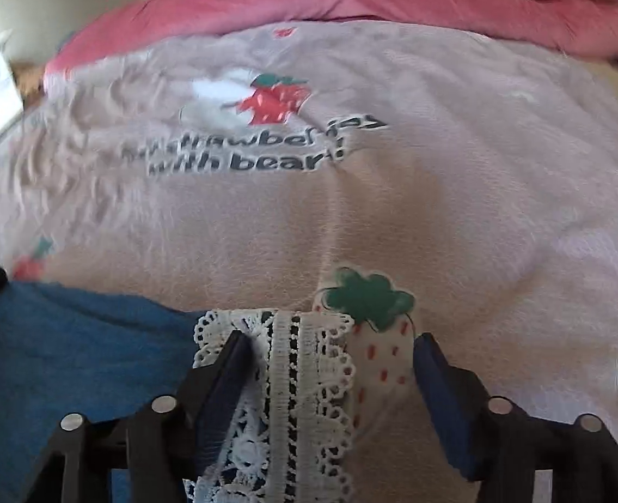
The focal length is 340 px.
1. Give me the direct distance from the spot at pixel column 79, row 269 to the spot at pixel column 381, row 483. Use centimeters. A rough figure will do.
Approximately 23 cm.
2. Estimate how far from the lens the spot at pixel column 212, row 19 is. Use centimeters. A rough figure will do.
Somewhere near 51 cm.
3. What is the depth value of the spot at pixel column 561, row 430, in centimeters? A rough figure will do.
6 cm.
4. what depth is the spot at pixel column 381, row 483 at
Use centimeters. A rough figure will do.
Roughly 9 cm.
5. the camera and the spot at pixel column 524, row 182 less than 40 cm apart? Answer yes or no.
Yes
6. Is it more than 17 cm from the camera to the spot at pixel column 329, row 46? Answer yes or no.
Yes
